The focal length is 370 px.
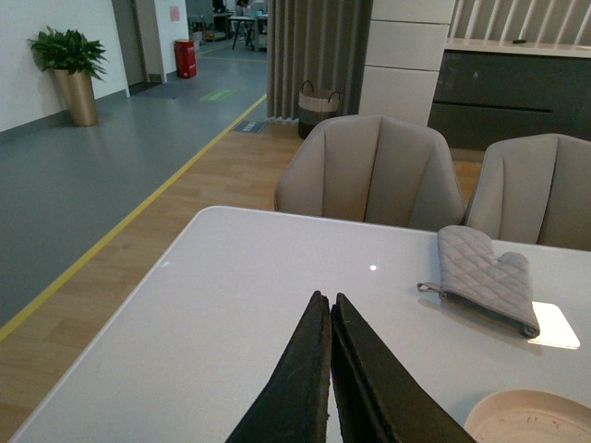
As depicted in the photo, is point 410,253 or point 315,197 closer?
point 410,253

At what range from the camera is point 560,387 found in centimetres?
46.7

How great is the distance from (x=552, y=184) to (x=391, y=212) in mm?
383

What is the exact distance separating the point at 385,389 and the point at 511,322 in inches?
22.95

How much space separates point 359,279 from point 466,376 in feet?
0.76

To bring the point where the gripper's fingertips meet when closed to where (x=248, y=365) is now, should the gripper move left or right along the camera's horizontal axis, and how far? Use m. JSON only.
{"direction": "left", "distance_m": 0.070}

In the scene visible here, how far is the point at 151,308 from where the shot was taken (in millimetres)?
576

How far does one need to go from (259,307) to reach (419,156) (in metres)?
0.54

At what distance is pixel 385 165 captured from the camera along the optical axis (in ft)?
2.96

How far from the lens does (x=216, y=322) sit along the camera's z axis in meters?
0.55

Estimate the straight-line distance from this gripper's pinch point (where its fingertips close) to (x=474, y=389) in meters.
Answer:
0.46

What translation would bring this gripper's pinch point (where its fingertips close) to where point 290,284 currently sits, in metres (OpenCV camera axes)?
(-0.017, 0.079, 0.537)

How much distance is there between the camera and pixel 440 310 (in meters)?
0.58

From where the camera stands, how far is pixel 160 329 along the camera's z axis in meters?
0.54

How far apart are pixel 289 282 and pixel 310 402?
586 millimetres

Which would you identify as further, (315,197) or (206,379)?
(315,197)

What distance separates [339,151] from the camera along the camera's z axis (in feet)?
2.94

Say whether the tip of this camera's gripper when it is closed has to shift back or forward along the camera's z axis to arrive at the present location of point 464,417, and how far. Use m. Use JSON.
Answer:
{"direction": "forward", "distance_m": 0.327}

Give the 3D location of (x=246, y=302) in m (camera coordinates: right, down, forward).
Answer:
(-0.079, 0.122, 0.596)

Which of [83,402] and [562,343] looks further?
[562,343]

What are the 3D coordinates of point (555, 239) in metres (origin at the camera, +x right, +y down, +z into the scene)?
(0.651, 0.033, 0.913)

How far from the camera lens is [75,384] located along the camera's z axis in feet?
1.49

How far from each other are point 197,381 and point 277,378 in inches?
17.61

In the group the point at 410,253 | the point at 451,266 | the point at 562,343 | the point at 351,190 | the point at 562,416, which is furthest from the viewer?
the point at 351,190

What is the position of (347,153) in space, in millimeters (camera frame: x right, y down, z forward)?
(128, -177, 896)

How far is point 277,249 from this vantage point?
733mm

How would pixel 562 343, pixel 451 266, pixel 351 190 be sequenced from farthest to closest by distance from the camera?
pixel 351 190
pixel 451 266
pixel 562 343
